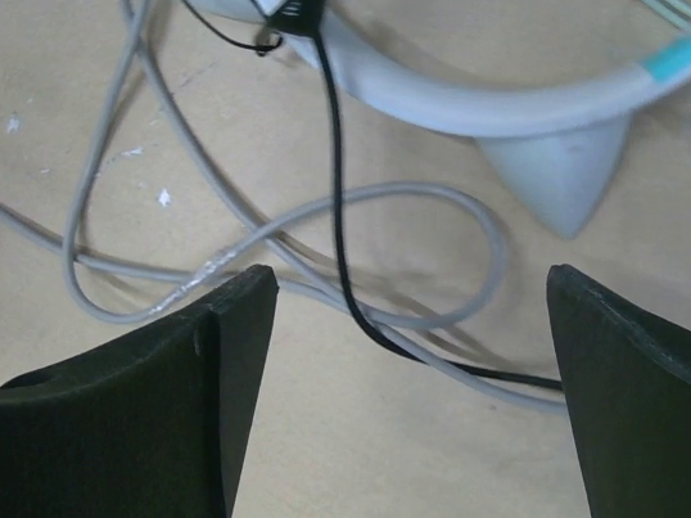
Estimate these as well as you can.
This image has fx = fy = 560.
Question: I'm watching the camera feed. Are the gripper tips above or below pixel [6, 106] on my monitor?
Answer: below

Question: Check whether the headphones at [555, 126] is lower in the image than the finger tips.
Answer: no

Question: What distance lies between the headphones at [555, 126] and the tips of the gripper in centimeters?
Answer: approx. 6.1 cm

